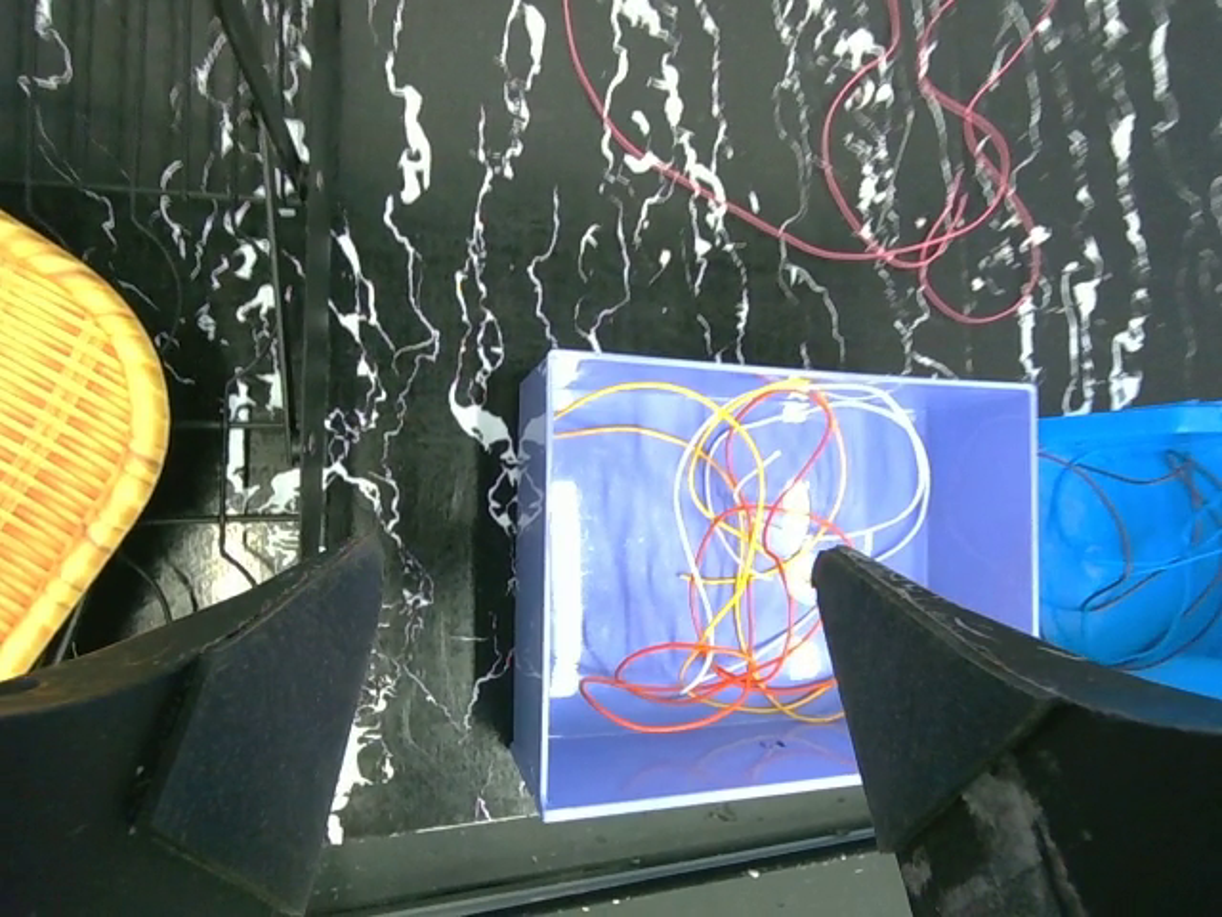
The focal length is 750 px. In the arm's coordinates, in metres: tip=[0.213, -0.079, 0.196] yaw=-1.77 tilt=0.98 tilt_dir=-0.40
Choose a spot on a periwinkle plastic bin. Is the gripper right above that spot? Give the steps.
Periwinkle plastic bin: at (600, 553)
Spot straight below the gripper: (483, 540)
Gap right in the picture ≈ 0.053 m
Gap up in the picture ≈ -0.005 m
Picture right, in the arm's axes = (cos(yaw), sin(yaw)) = (cos(-1.77), sin(-1.77)) = (-0.198, -0.980)
Picture up, in the arm's axes = (-sin(yaw), cos(yaw)) = (0.980, -0.198)
Move = gap right × picture right + gap up × picture up = 0.053 × (-0.198, -0.980) + (-0.005) × (0.980, -0.198) = (-0.015, -0.051) m
Target = tip + move = (0.213, -0.079) + (-0.015, -0.051) = (0.198, -0.130) m
Length of the move = √((-0.015)² + (-0.051)²) = 0.053 m
Lined up (within 0.02 m)? 0.053 ≥ 0.02, so no
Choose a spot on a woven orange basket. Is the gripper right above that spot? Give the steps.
Woven orange basket: at (83, 383)
Spot straight below the gripper: (483, 540)
Gap right in the picture ≈ -0.137 m
Gap up in the picture ≈ 0.050 m
Picture right, in the arm's axes = (cos(yaw), sin(yaw)) = (cos(-1.77), sin(-1.77)) = (-0.198, -0.980)
Picture up, in the arm's axes = (-sin(yaw), cos(yaw)) = (0.980, -0.198)
Move = gap right × picture right + gap up × picture up = -0.137 × (-0.198, -0.980) + 0.050 × (0.980, -0.198) = (0.076, 0.124) m
Target = tip + move = (0.213, -0.079) + (0.076, 0.124) = (0.289, 0.045) m
Length of the move = √(0.076² + 0.124²) = 0.145 m
Lined up (within 0.02 m)? 0.145 ≥ 0.02, so no
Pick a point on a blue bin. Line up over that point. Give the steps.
Blue bin: at (1131, 478)
Spot straight below the gripper: (483, 540)
Gap right in the picture ≈ 0.381 m
Gap up in the picture ≈ 0.040 m
Picture right, in the arm's axes = (cos(yaw), sin(yaw)) = (cos(-1.77), sin(-1.77)) = (-0.198, -0.980)
Picture up, in the arm's axes = (-sin(yaw), cos(yaw)) = (0.980, -0.198)
Move = gap right × picture right + gap up × picture up = 0.381 × (-0.198, -0.980) + 0.040 × (0.980, -0.198) = (-0.036, -0.381) m
Target = tip + move = (0.213, -0.079) + (-0.036, -0.381) = (0.177, -0.460) m
Length of the move = √((-0.036)² + (-0.381)²) = 0.383 m
Lined up before moving (within 0.02 m)? 0.383 ≥ 0.02, so no
